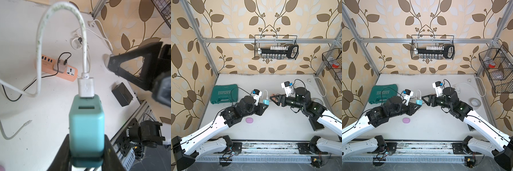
Along the camera's viewing axis, how much farther is pixel (138, 10) than the orange power strip @ (47, 66)?
20.2 centimetres.
What's the depth to the teal charger block @ (86, 125)?
7.1 centimetres.
Along the optical axis, what's the offset from the white plug @ (86, 87) to pixel (23, 76)?
23.3 centimetres.
Pixel (44, 98) — depth?
33.2 centimetres.
From the camera, how far is pixel (15, 121)?
27.1 centimetres.
